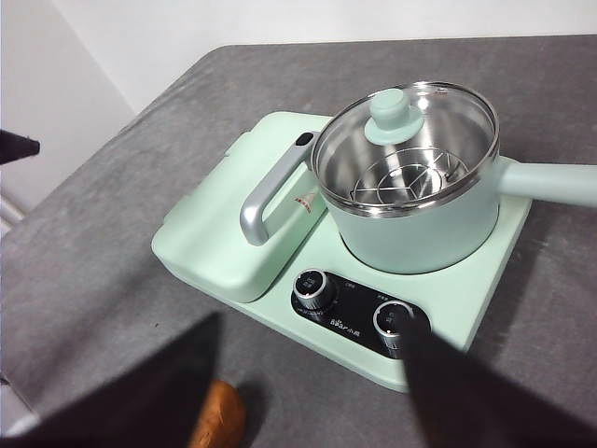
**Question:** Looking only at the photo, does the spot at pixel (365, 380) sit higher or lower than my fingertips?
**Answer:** lower

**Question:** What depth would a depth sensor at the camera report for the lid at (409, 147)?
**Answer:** about 14.0 in

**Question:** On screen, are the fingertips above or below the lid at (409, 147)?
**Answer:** below

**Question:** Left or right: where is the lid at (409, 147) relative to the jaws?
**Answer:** right

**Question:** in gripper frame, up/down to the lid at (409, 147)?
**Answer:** 0.1 in up

